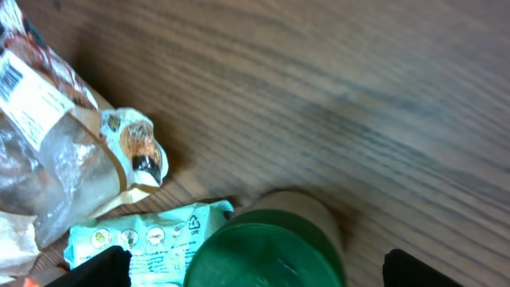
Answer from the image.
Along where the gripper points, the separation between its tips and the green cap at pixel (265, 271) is 0.7 centimetres.
